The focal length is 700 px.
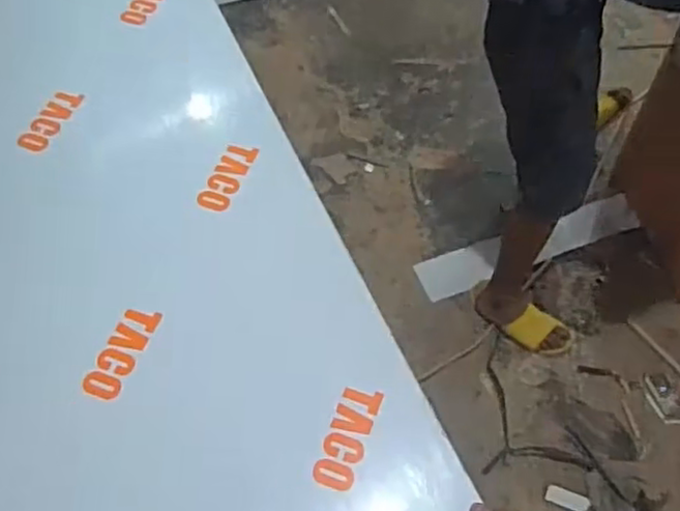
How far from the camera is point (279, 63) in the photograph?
2.248 metres

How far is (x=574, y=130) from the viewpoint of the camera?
4.361 feet

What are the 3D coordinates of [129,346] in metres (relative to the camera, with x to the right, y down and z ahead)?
(-0.231, 0.101, 0.781)

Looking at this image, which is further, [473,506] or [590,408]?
[590,408]

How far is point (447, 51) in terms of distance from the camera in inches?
85.95

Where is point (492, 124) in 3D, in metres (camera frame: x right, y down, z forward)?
(0.445, -0.377, 2.035)

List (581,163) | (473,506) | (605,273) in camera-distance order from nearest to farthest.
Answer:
(473,506), (581,163), (605,273)

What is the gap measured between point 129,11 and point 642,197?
1.318 metres

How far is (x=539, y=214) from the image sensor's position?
1434 mm

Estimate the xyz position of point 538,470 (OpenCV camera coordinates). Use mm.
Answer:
(433, 465, 1487)

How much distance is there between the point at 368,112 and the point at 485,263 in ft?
1.962

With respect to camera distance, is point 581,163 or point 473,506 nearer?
point 473,506

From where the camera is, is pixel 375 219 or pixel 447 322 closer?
pixel 447 322

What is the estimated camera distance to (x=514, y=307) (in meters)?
1.624

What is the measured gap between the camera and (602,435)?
1.535 meters

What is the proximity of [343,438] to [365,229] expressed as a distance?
45.68 inches

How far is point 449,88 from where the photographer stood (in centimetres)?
213.5

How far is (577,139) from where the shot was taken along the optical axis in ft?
4.392

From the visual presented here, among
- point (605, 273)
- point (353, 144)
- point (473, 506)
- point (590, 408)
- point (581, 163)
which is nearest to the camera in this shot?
point (473, 506)

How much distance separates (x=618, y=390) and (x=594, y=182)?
1.966ft

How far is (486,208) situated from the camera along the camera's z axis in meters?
1.842

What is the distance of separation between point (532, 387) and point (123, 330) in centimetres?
107.9

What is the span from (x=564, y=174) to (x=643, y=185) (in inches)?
20.47
